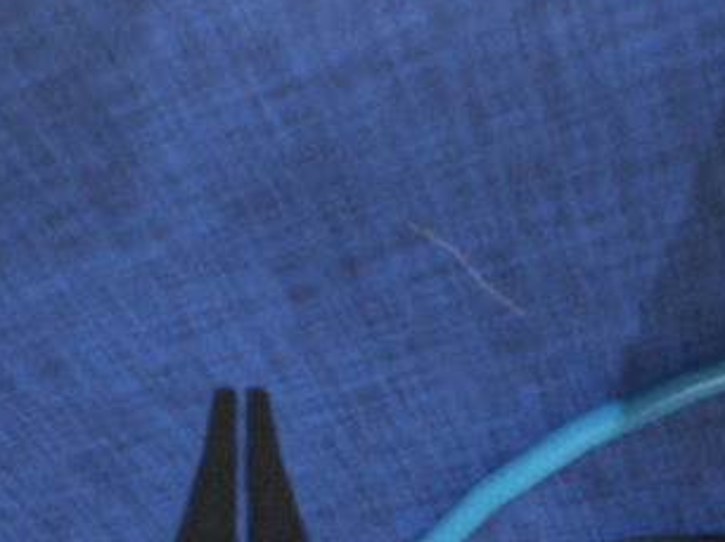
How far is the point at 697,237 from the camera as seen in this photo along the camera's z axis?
6.88 inches

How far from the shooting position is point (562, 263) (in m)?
0.176

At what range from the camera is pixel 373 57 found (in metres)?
0.146

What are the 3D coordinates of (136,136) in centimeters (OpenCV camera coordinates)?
(-3.8, -2.3, 15.0)

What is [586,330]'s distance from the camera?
0.187 metres

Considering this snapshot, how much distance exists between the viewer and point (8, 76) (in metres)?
0.141

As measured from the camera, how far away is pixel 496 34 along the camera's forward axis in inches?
5.72

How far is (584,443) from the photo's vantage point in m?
0.198

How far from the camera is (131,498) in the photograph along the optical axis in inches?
8.25

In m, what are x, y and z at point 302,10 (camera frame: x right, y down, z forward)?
(-0.009, -0.040, 0.139)

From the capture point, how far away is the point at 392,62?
14.6cm
